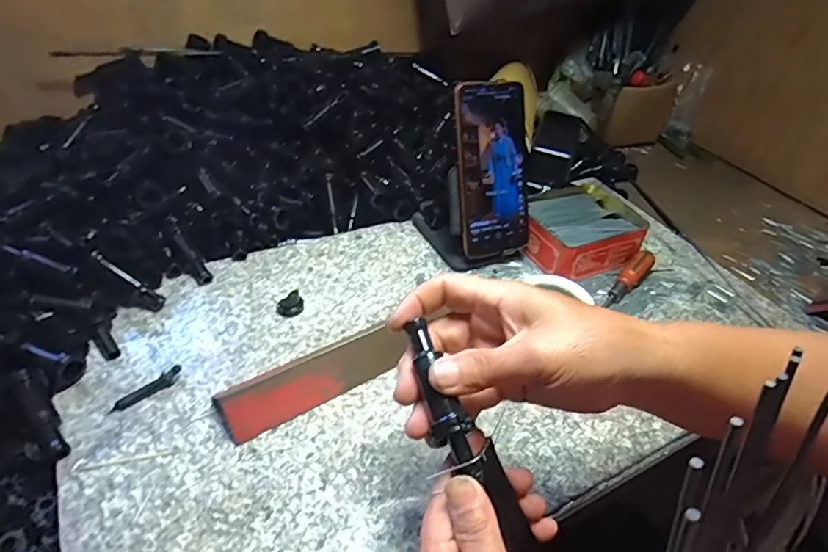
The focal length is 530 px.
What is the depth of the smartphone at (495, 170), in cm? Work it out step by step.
Opposite edges: (489, 82), (495, 255)
Physical span across the view: about 17.2 cm
Span in pixels = sqrt((495 - 489)^2 + (255 - 82)^2) = 173 px
Depth = focal length * physical span / span in pixels = 530 * 17.2 / 173 = 52.7 cm
